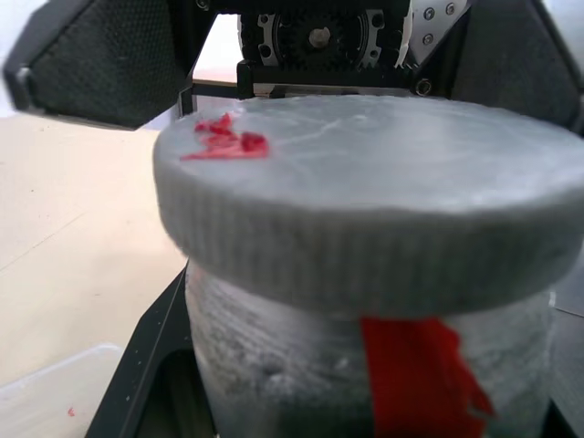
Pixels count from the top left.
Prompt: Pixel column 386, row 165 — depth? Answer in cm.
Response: approx. 6.2 cm

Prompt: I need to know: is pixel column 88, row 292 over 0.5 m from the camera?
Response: no

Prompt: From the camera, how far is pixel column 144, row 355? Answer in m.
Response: approx. 0.063 m

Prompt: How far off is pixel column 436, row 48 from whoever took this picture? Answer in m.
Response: approx. 0.103 m

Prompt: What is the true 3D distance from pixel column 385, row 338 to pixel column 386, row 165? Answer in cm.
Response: approx. 2.9 cm

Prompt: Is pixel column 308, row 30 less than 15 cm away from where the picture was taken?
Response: yes

